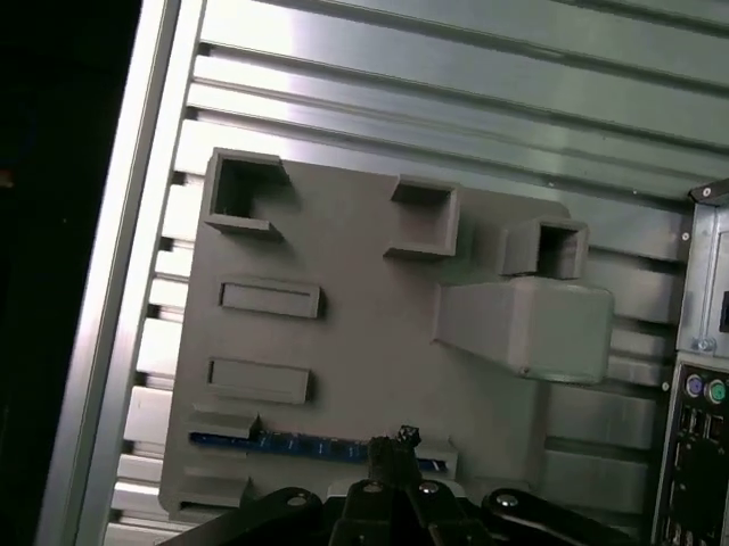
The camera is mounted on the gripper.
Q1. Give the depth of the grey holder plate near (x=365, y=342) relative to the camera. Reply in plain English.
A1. Looking through the camera, the grey holder plate near (x=365, y=342) is about 10.3 inches away.

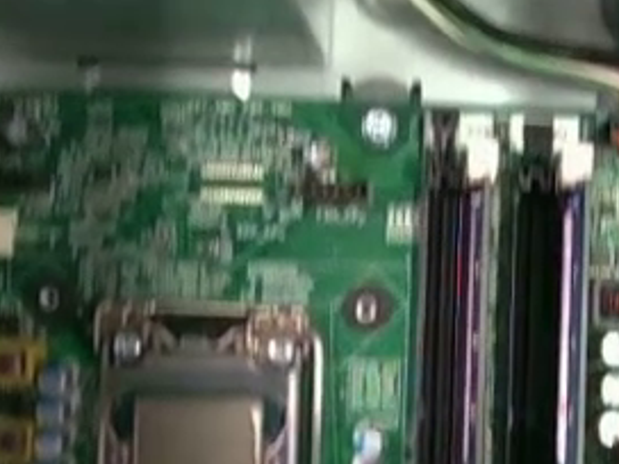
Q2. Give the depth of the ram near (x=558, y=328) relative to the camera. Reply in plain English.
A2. Looking through the camera, the ram near (x=558, y=328) is about 7.7 inches away.

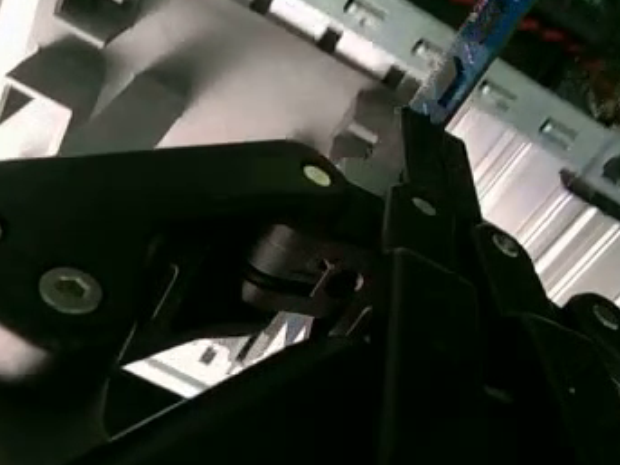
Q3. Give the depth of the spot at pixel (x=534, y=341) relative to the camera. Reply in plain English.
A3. Looking through the camera, the spot at pixel (x=534, y=341) is about 3.8 inches away.

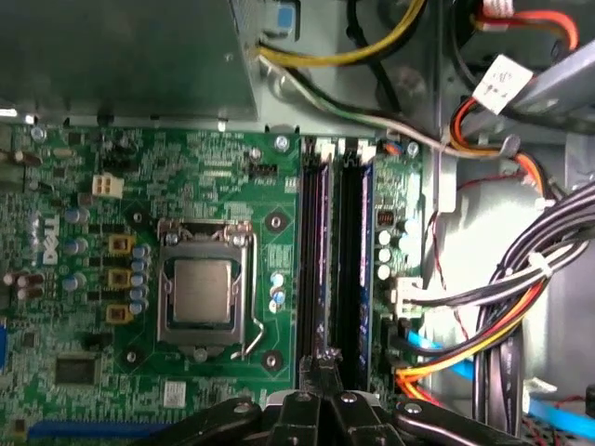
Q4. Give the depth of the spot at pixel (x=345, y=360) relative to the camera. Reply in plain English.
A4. Looking through the camera, the spot at pixel (x=345, y=360) is about 7.5 inches away.

